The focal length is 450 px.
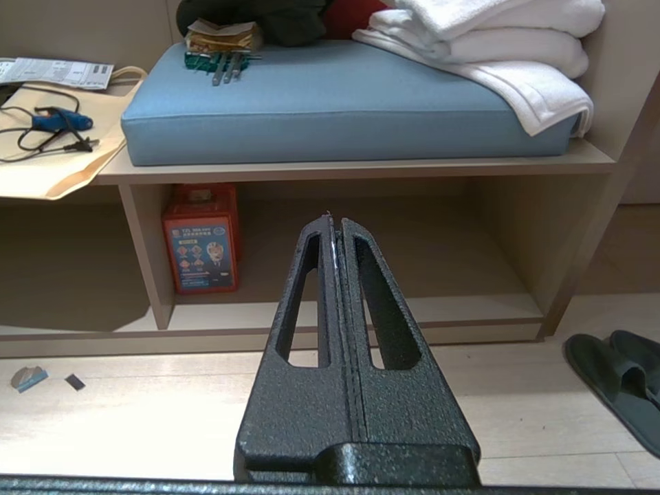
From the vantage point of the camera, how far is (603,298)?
1117mm

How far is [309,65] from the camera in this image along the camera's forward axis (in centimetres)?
80.9

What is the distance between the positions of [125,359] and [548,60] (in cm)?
97.8

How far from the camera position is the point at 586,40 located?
2.667ft

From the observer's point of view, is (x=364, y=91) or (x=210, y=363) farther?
(x=210, y=363)

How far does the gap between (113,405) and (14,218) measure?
26.17 inches

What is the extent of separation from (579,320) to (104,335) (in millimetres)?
1038

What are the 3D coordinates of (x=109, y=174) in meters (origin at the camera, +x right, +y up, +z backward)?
(-0.340, 0.113, -0.667)

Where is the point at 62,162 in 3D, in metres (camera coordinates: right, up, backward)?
(-0.421, 0.135, -0.674)

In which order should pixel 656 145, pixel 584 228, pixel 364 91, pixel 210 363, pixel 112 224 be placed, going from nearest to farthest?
pixel 364 91, pixel 584 228, pixel 210 363, pixel 112 224, pixel 656 145

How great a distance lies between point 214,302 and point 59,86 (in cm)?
56.8

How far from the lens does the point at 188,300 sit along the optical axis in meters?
0.947

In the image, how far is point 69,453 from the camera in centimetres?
73.8

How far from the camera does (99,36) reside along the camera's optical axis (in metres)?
0.994

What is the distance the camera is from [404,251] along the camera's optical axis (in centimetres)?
110.7

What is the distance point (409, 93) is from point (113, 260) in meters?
0.759

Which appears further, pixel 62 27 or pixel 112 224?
pixel 112 224

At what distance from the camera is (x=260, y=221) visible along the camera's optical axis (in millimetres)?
1180

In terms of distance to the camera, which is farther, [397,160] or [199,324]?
[199,324]

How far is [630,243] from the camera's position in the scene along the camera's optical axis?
50.99 inches

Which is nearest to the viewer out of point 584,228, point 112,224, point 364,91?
point 364,91

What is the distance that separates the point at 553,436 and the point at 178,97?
34.18 inches

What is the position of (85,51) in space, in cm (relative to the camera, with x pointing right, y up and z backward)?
(-57.4, 46.0, -100.7)
